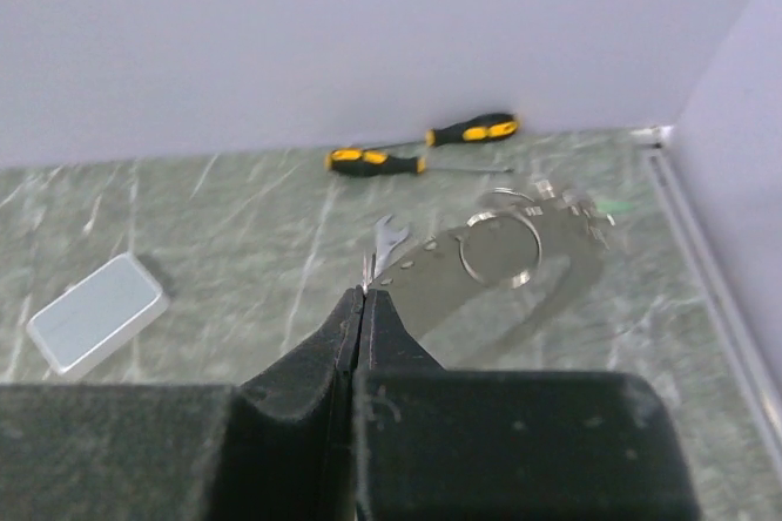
[request] open gripper how much for the grey rounded rectangular box at 99,312? Measure in cm. No need to be exact. Don't use digits.
[reply] Seven centimetres.
[request] Using depth, how far is the green marbled tabletop at 234,239 from the grey rounded rectangular box at 99,312? Measure in cm. No need to be exact. Don't use digits.
[reply] Fourteen centimetres.
[request] Checking: how far is the silver open-end wrench at 386,235 from my camera right now? Measure in cm. No need to be exact. Don't use digits.
[reply] Fifty-one centimetres.
